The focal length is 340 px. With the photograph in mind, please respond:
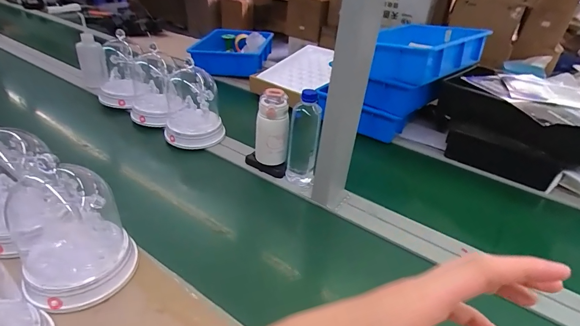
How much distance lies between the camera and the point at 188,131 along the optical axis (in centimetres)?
85.3

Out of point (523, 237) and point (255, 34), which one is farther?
point (255, 34)

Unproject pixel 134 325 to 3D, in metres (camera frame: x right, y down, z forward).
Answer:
(-0.213, 0.222, 0.461)

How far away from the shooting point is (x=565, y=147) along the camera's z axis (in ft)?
3.917

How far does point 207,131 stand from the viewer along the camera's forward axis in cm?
85.5

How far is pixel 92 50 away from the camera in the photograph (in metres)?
1.046

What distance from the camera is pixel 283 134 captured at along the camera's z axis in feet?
2.371

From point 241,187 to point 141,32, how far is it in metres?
1.167

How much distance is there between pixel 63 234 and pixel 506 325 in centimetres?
74.9

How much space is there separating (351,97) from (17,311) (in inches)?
24.14

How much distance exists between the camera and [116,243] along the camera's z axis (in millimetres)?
519

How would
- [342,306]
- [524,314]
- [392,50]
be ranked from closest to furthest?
[342,306] → [524,314] → [392,50]

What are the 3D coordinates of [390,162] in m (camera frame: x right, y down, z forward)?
(0.287, -0.001, 0.962)

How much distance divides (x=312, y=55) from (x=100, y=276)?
3.553ft

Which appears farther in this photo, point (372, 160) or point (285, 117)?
point (372, 160)

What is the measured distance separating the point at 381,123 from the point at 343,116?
9.16 inches

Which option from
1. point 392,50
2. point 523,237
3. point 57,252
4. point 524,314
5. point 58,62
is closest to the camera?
point 57,252

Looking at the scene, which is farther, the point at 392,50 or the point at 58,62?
the point at 58,62

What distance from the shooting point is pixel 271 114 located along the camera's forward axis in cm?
68.4

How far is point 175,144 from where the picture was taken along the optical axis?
84.2 centimetres

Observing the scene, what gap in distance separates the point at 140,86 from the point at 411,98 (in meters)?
0.781

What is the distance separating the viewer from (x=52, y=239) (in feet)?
1.661

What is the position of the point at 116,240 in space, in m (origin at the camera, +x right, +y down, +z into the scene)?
(-0.267, 0.119, 0.519)
